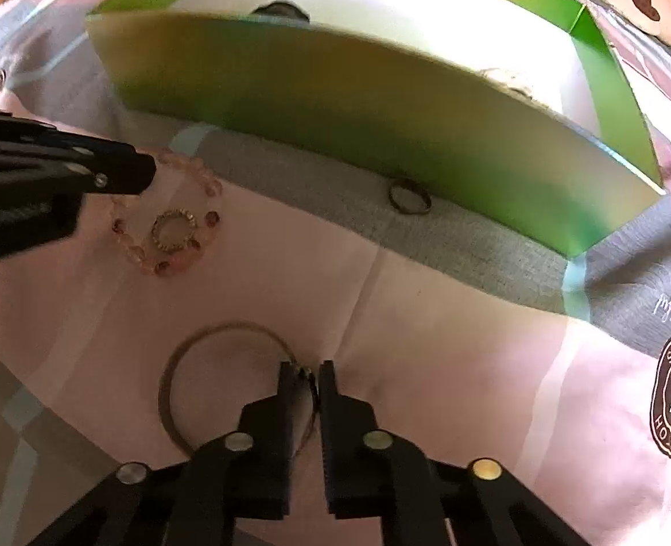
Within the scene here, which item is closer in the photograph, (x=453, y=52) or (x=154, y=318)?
(x=154, y=318)

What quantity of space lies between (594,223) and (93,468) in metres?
0.245

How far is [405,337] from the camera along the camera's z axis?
13.9 cm

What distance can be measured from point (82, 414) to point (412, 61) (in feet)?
0.612

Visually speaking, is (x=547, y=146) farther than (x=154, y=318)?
No

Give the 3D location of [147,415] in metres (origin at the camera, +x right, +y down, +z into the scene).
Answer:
(-0.074, 0.057, 0.118)

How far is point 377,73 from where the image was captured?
11.1 centimetres

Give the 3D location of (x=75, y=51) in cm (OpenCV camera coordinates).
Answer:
(-21.6, -19.4, 19.6)

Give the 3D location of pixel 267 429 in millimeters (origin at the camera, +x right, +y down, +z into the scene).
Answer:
(-17, 40, 83)

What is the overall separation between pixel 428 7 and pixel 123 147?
0.864 feet

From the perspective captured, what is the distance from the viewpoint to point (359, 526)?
11.0 cm

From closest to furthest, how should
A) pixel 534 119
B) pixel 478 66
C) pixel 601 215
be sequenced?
pixel 534 119 < pixel 601 215 < pixel 478 66

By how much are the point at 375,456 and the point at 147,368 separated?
0.325ft

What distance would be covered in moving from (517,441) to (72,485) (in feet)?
0.643

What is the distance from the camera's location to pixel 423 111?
4.72 inches

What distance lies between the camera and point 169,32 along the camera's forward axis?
0.364ft

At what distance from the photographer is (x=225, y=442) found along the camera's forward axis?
0.241 feet

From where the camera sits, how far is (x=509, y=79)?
0.482ft

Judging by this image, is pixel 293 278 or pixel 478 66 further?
pixel 478 66

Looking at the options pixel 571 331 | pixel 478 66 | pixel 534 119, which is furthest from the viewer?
pixel 478 66

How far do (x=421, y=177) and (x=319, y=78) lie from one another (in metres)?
0.064

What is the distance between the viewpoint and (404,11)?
22.9 cm

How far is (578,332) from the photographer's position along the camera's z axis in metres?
0.146
